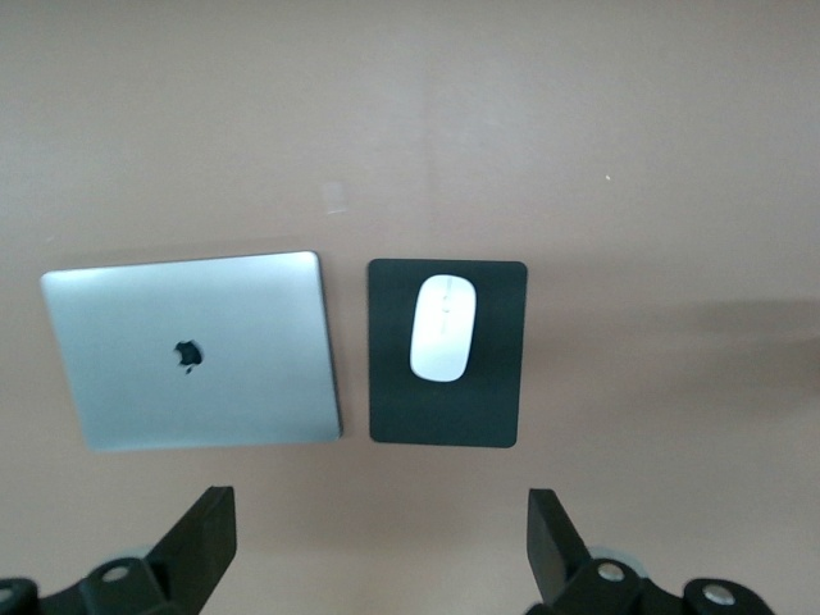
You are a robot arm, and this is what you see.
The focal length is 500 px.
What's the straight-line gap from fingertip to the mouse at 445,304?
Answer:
355 mm
